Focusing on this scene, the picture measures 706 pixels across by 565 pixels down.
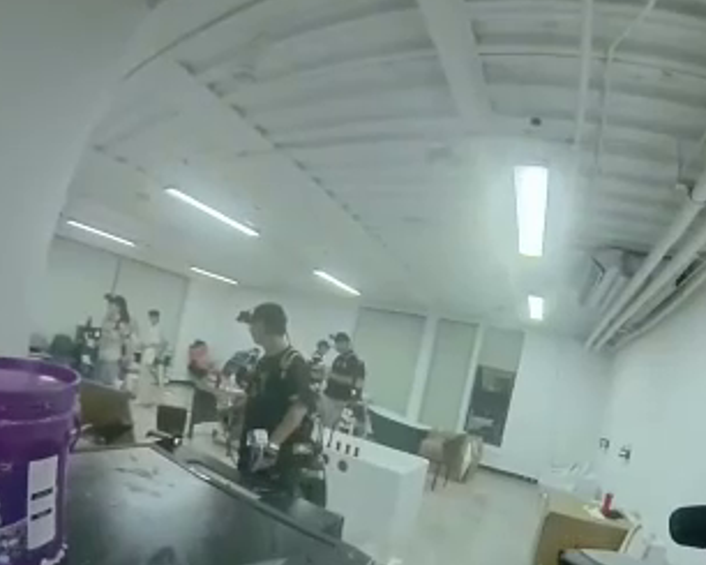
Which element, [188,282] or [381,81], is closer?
[381,81]

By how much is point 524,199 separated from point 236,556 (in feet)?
6.92

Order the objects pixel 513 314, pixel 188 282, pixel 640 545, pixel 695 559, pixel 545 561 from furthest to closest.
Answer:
pixel 188 282 → pixel 513 314 → pixel 545 561 → pixel 640 545 → pixel 695 559

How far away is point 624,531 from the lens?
145.5cm

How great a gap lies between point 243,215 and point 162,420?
255.3cm

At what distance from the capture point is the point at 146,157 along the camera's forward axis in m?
3.25

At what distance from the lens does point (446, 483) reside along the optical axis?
3.86m

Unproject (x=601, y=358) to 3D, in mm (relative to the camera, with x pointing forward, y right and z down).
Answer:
(3532, 3029, 790)

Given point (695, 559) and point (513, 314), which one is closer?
point (695, 559)

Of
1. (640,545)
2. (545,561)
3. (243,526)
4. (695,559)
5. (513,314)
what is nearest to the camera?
(243,526)

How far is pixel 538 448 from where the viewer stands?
3431 mm

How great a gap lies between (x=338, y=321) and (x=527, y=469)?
3126 millimetres

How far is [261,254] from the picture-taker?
4708mm

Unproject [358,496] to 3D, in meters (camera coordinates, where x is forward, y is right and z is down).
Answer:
(2.533, -0.016, 1.752)

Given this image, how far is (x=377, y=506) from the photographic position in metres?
2.42

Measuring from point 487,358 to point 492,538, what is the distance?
218.6 centimetres

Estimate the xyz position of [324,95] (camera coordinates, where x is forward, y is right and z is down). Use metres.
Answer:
(2.171, -0.201, -1.140)

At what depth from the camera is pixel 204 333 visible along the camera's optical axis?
453.4 cm

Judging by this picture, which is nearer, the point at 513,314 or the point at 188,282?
the point at 513,314

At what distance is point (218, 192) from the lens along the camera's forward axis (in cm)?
378.6

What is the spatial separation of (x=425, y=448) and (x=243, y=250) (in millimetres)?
3434

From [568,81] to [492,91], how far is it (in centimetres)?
38.8

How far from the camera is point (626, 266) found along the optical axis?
7.974 feet
